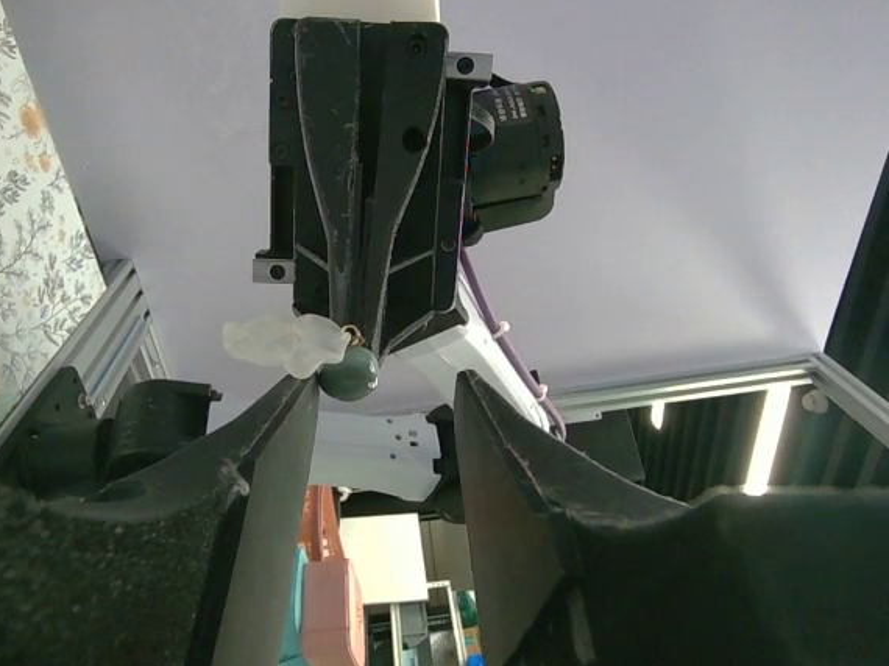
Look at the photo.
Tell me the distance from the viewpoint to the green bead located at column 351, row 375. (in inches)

5.8 inches.

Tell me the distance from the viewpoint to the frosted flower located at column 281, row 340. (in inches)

5.5 inches.

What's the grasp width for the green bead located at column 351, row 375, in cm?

1.4 centimeters.

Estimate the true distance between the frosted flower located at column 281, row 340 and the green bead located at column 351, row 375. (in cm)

1.9 centimeters.

